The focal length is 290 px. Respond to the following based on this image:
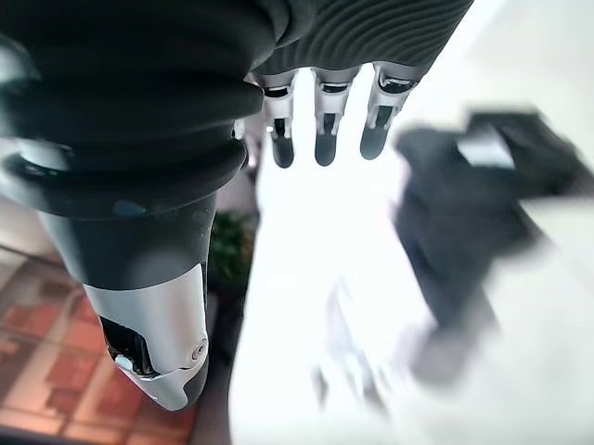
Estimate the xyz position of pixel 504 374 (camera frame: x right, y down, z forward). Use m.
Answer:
(0.203, 0.127, 0.271)

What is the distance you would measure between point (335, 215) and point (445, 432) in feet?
1.189

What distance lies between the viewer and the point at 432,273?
1.046 feet

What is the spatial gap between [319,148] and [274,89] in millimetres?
53

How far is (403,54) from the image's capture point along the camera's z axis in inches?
3.81

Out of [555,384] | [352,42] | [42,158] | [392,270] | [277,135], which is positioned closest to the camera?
[42,158]

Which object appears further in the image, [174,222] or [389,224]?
[389,224]

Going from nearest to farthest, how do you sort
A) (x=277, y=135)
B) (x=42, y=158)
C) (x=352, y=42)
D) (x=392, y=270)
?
(x=42, y=158) < (x=352, y=42) < (x=277, y=135) < (x=392, y=270)

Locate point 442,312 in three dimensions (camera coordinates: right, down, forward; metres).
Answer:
(0.169, 0.082, 0.315)

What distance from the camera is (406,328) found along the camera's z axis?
34.8 centimetres

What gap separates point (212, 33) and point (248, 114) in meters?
0.017

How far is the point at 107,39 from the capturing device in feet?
0.135

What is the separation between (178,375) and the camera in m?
0.106

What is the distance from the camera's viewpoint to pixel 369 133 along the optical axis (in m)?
0.161

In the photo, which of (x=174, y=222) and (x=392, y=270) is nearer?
(x=174, y=222)

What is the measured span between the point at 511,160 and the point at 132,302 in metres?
0.360

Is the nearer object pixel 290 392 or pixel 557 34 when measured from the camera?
pixel 557 34

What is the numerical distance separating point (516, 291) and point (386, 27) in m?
0.280

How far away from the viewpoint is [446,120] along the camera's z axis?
0.407 meters

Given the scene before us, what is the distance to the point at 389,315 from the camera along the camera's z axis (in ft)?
1.217

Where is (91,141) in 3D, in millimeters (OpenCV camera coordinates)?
(-31, -15, 46)

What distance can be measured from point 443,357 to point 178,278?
1.085 feet

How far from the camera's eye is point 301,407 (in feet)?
1.566
